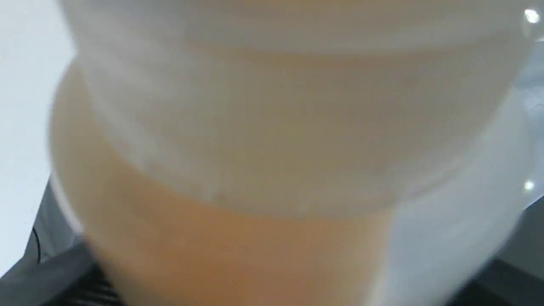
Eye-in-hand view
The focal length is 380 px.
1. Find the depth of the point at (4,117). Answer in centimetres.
I'd say 35 centimetres.
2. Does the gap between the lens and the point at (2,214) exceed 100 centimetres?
nope
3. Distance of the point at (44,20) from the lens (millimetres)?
The point at (44,20) sits about 312 millimetres away.
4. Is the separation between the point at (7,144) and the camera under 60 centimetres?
yep
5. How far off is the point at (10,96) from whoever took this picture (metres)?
Close to 0.34 metres.
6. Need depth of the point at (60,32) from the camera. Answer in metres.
It's 0.34 metres away.
